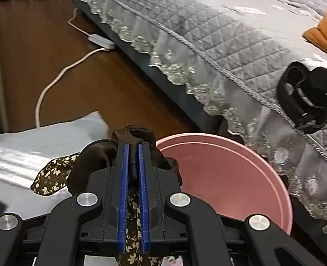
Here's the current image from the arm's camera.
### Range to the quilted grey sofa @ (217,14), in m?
0.609 meters

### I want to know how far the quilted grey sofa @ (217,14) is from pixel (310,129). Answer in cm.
49.9 centimeters

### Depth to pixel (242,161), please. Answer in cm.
44.0 centimeters

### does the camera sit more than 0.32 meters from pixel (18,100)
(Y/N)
Y

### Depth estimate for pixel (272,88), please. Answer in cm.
54.0 centimeters

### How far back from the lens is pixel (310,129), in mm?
213 millimeters

